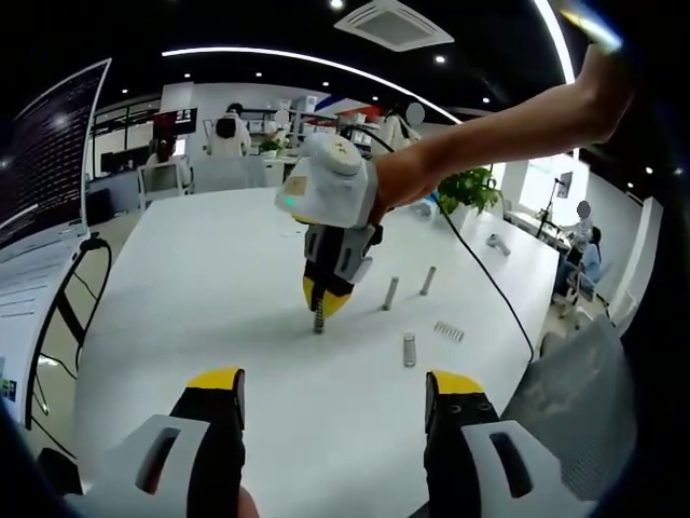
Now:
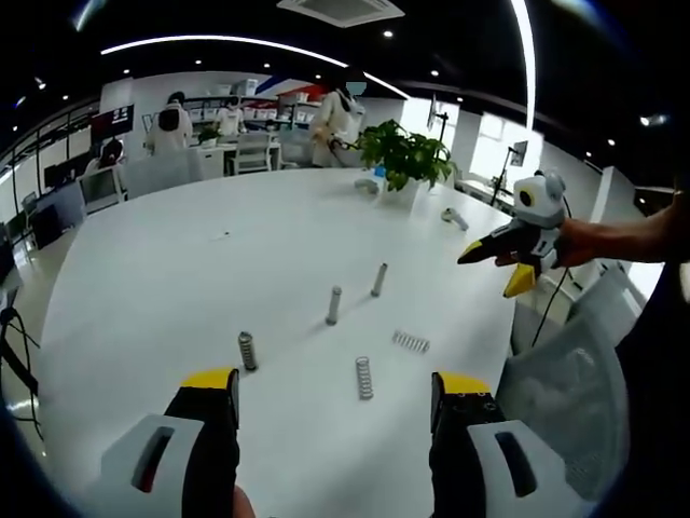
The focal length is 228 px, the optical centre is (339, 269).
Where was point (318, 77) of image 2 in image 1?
[375, 98]
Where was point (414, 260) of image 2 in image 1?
[458, 273]
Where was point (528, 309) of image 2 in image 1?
[561, 339]
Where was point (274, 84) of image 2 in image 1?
[332, 103]
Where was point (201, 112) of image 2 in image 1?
[261, 124]
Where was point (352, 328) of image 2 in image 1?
[402, 315]
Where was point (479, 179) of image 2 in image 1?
[527, 211]
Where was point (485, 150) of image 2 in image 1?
[534, 182]
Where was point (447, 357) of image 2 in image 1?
[478, 350]
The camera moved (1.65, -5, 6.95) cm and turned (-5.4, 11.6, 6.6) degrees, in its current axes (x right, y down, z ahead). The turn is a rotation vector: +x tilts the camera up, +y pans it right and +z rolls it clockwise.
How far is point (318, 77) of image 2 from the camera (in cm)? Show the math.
In image 1: (375, 98)
Lens distortion: too large to triangulate
Depth by eye: about 434.7 cm
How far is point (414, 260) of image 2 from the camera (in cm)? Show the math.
In image 1: (458, 273)
Lens distortion: too large to triangulate
Depth by eye: about 50.0 cm
